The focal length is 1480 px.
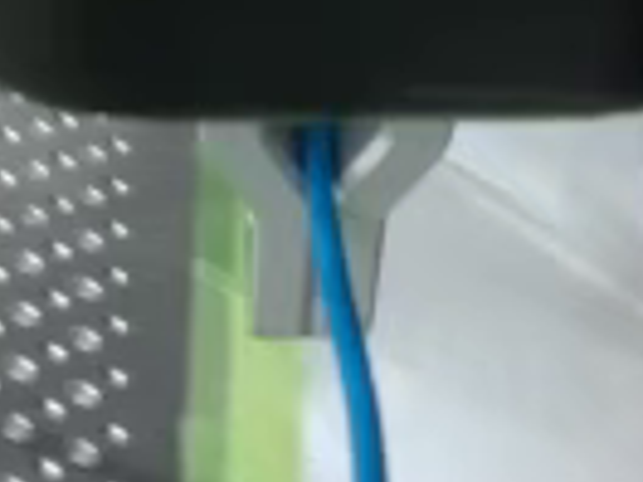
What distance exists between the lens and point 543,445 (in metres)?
0.549

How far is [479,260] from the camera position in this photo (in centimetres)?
60.9

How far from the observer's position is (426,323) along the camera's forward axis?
547 mm

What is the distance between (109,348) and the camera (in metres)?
0.422

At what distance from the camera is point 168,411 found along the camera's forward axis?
0.421 meters

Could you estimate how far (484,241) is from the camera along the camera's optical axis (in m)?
0.624

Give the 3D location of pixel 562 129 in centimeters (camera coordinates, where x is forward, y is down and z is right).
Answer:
(76.3, -5.7, 12.2)

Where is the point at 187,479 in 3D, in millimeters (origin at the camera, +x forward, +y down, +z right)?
(410, 66, -37)

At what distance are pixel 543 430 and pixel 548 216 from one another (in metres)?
0.155

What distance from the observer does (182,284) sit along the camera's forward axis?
0.461 m

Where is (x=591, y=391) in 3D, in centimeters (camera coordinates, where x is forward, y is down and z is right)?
(60.3, 6.0, 10.7)

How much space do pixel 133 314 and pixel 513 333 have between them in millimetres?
201

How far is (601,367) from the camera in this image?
623 mm

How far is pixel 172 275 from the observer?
18.20 inches
